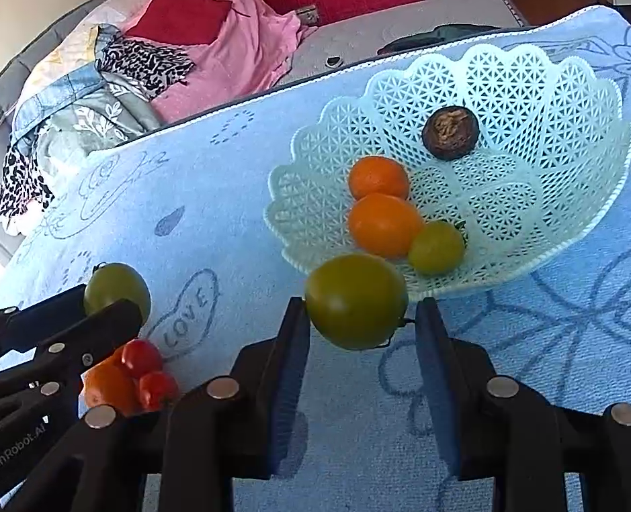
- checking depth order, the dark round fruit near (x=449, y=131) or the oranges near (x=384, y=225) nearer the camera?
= oranges
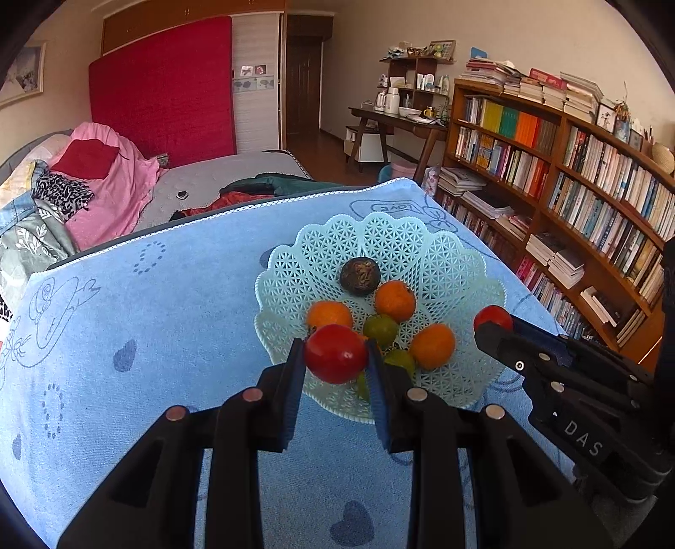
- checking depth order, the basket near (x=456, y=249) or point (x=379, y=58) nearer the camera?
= basket near (x=456, y=249)
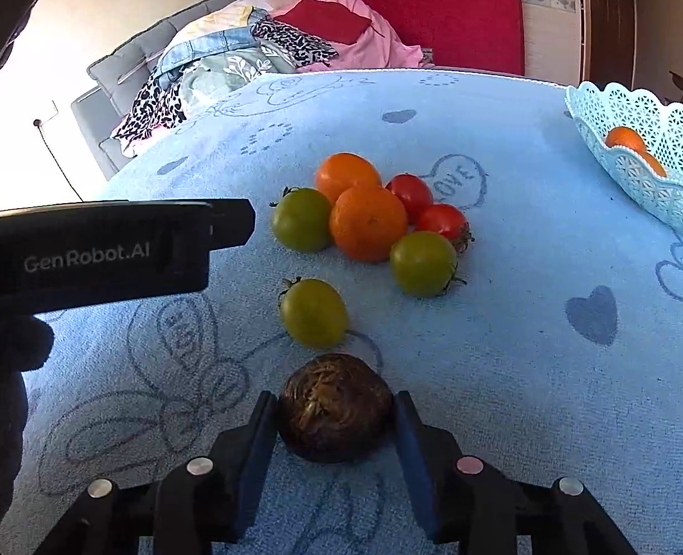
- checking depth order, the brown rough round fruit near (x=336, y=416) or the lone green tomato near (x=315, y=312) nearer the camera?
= brown rough round fruit
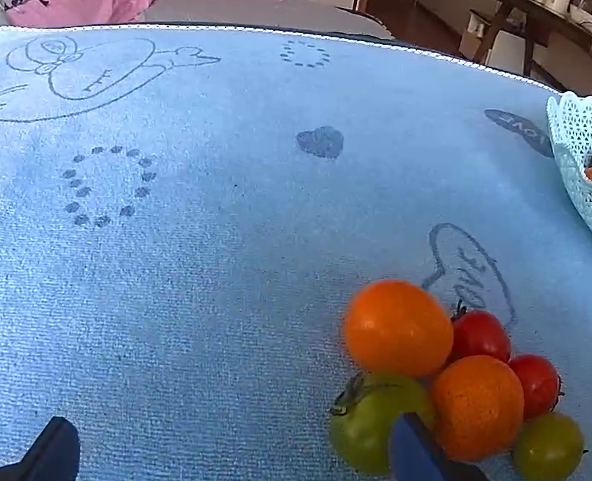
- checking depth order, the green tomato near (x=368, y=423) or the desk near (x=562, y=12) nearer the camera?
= green tomato
